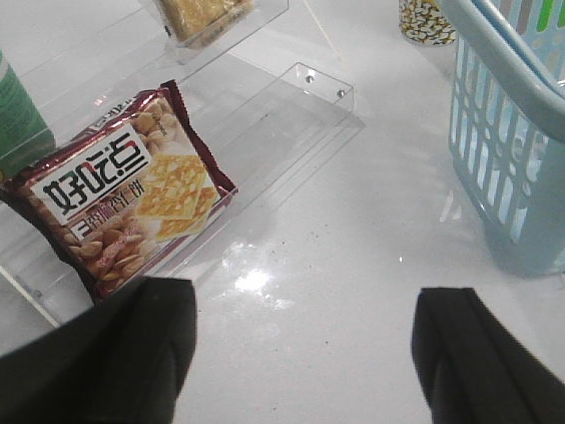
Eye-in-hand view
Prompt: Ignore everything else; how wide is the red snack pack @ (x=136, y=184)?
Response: I'd put it at 13.8 cm.

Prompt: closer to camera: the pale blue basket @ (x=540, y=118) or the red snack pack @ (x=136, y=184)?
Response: The pale blue basket is in front.

